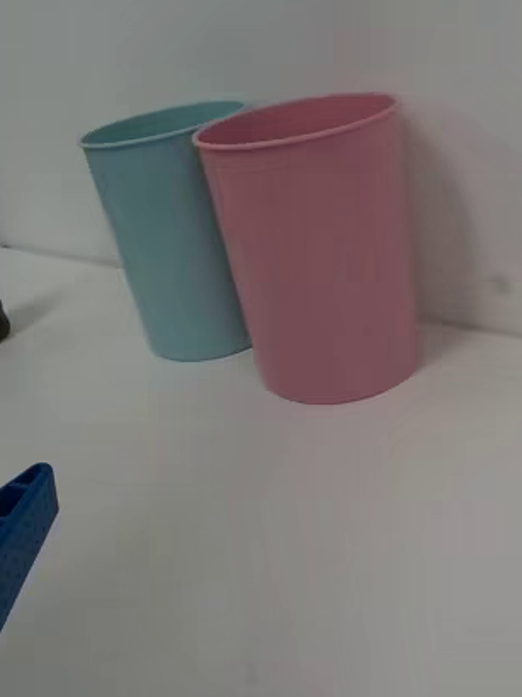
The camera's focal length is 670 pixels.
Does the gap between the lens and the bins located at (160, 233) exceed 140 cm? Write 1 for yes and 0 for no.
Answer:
0
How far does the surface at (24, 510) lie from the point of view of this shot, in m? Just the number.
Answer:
0.138
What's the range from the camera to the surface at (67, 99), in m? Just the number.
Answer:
0.813
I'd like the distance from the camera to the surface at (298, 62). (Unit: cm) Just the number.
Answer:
58.0
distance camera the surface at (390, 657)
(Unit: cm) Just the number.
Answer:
34.6
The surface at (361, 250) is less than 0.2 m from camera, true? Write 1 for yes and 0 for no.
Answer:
0
